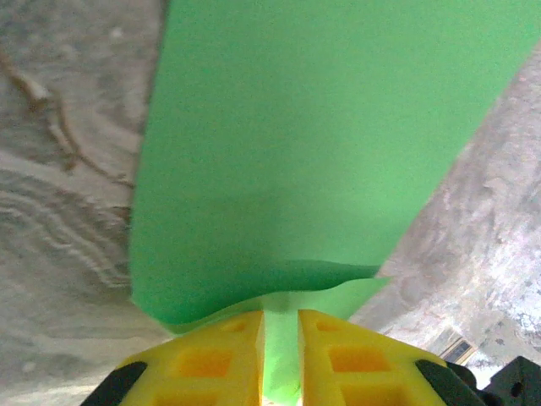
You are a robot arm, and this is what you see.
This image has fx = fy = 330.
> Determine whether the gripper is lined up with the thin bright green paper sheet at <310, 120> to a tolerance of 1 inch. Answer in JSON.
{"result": false}
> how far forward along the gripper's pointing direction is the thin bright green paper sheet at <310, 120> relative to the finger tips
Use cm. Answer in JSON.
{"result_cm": 0.6}
